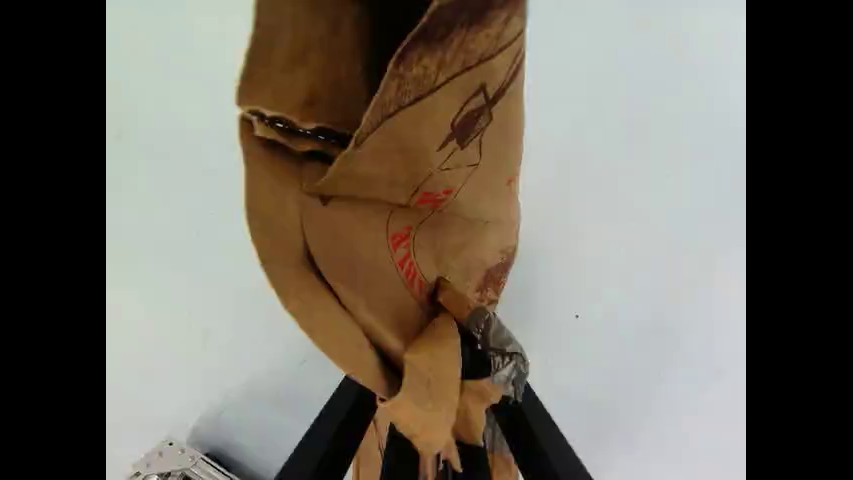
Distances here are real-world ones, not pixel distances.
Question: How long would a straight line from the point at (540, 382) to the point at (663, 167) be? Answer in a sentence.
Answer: A straight line from the point at (540, 382) to the point at (663, 167) would be 17.8 inches long.

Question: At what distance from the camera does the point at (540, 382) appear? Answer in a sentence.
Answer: Measured from the camera, the point at (540, 382) is 17.9 inches away.

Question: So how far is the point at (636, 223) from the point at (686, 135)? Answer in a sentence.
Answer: The actual distance between the point at (636, 223) and the point at (686, 135) is close to 7.0 inches.

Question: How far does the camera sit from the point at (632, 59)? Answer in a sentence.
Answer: The camera sees the point at (632, 59) at a depth of 15.3 inches.

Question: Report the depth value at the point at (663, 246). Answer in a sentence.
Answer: In this image, the depth of the point at (663, 246) is roughly 16.9 inches.

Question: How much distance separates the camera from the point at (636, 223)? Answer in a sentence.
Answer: The distance between the camera and the point at (636, 223) comes out to 16.6 inches.

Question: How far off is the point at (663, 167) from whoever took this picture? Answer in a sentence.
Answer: The camera is separated from the point at (663, 167) by 16.2 inches.

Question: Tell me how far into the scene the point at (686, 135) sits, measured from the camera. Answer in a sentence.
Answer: The point at (686, 135) sits 16.0 inches from the camera.

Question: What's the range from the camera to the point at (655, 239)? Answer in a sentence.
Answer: The scene depth at the point at (655, 239) is 16.8 inches.

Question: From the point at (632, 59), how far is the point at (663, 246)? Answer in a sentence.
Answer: The direct distance between the point at (632, 59) and the point at (663, 246) works out to 13.0 inches.

